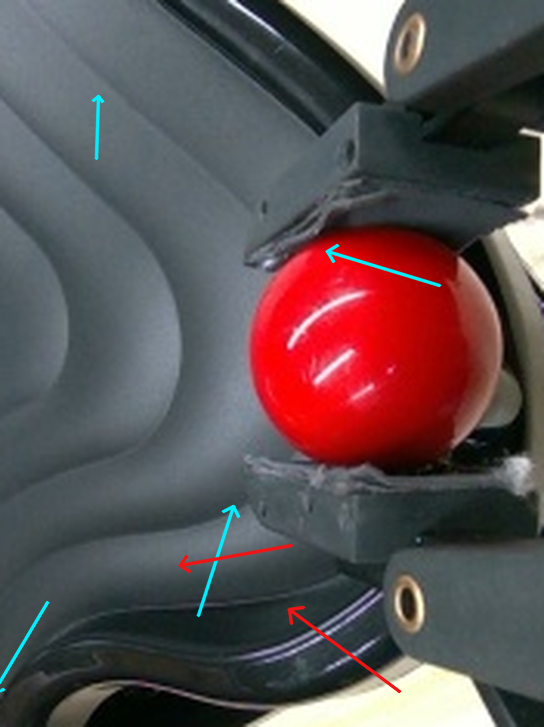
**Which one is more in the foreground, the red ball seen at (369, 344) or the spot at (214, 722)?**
red ball seen at (369, 344)

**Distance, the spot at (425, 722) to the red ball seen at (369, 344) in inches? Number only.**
7.1

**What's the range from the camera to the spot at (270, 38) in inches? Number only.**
4.4

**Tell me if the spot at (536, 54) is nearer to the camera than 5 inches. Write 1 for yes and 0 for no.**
1

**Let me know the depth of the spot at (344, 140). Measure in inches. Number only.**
3.0

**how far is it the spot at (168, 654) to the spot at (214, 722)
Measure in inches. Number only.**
5.9

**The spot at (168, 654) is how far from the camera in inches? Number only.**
5.4

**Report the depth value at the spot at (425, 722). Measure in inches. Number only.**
8.2

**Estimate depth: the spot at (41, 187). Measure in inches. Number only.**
6.7

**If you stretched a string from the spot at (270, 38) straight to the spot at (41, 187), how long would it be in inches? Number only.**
3.3

